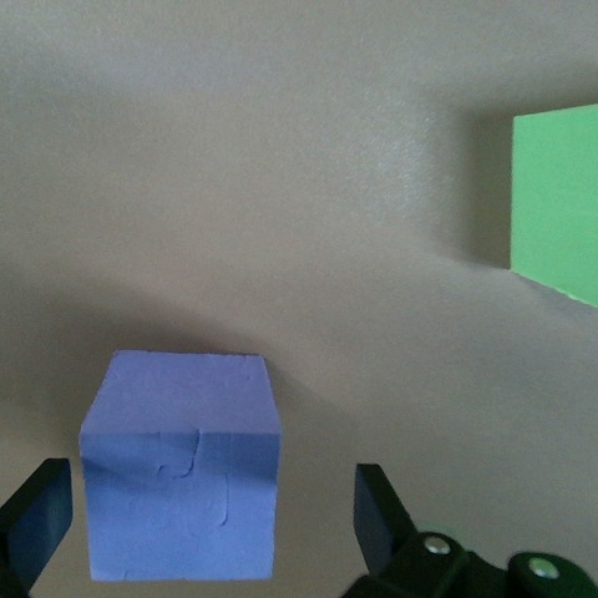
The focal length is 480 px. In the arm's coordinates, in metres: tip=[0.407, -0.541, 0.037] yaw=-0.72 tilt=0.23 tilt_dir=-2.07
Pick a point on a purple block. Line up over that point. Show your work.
Purple block: pixel (181, 467)
Spot straight below the gripper: (214, 486)
Error right in the image ~ -0.008 m
Error up in the image ~ 0.022 m
Image right, in the arm's axes = (cos(yaw), sin(yaw)) = (cos(-0.72), sin(-0.72)) = (0.752, -0.659)
Image up, in the arm's axes = (-sin(yaw), cos(yaw)) = (0.659, 0.752)
Move = error right * image right + error up * image up = -0.008 * (0.752, -0.659) + 0.022 * (0.659, 0.752) = (0.008, 0.022) m
Goal = tip + move = (0.407, -0.541) + (0.008, 0.022) = (0.415, -0.519) m
Distance to move = sqrt(0.008**2 + 0.022**2) = 0.023 m
Lined up before the move (within 0.02 m)? 0.023 >= 0.02, so no
